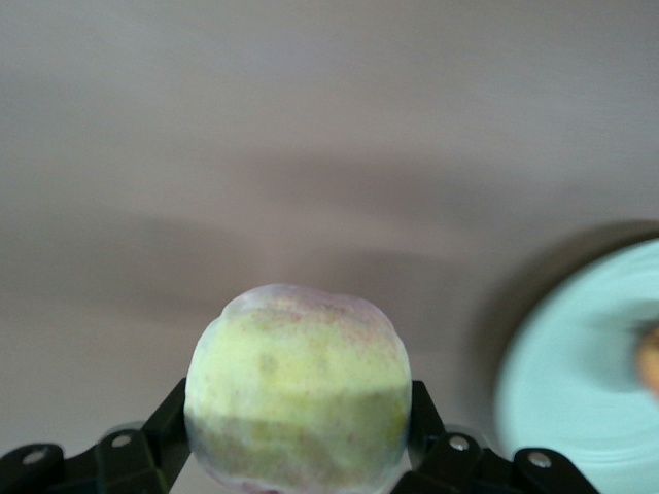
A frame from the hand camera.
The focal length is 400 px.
**Question:** Can you tell how far the spot at (x=524, y=226) is from the camera?
**Answer:** 25.7 centimetres

**Question:** distance camera the spot at (x=374, y=154)
**Answer:** 23.6 centimetres

**Question:** depth of the spot at (x=630, y=204)
**Answer:** 25.7 centimetres

